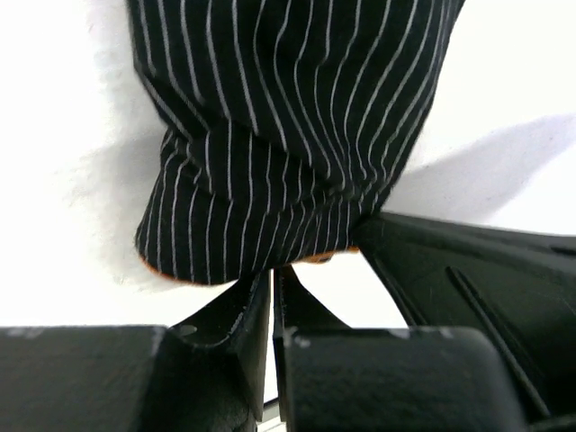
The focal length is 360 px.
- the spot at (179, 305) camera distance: 152 mm.
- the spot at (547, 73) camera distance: 154 mm.
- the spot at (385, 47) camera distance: 102 mm.
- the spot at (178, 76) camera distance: 85 mm.
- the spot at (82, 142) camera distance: 98 mm.
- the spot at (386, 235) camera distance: 127 mm.
